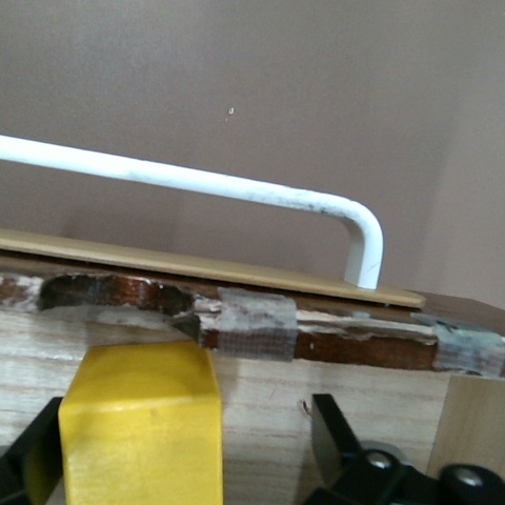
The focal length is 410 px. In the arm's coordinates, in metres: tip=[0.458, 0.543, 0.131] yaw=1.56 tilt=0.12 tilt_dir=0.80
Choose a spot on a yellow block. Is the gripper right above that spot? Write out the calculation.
Yellow block: pixel (141, 412)
Where the gripper would land: (193, 402)
Offset right in the image: about -0.016 m
Offset up in the image: about 0.022 m (as if seen from straight overhead; perspective puts the point's pixel below the landing spot)
Image right, in the arm's axes = (cos(yaw), sin(yaw)) = (cos(1.56), sin(1.56)) = (0.011, 1.000)
Image up, in the arm's axes = (-sin(yaw), cos(yaw)) = (-1.000, 0.011)
Move = offset right * image right + offset up * image up = -0.016 * (0.011, 1.000) + 0.022 * (-1.000, 0.011) = (-0.022, -0.016) m
Target = tip + move = (0.458, 0.543) + (-0.022, -0.016) = (0.436, 0.527) m
Distance to move = sqrt((-0.022)^2 + (-0.016)^2) = 0.027 m
Lined up (within 0.02 m)? 0.027 >= 0.02, so no
